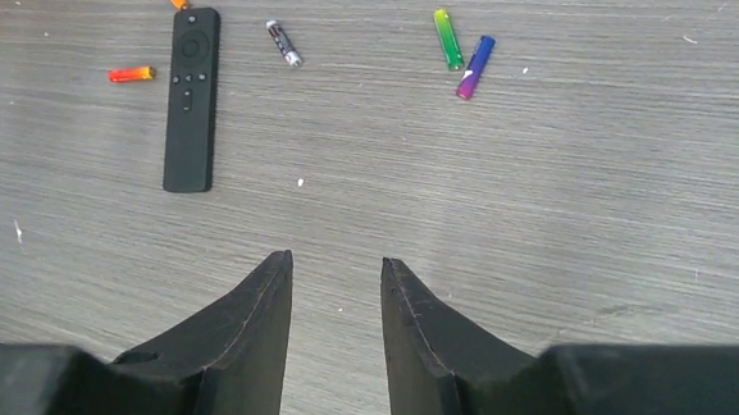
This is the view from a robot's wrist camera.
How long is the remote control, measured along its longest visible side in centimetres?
About 15cm
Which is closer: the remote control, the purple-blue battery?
The purple-blue battery
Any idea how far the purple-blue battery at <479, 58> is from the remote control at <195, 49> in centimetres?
About 22cm
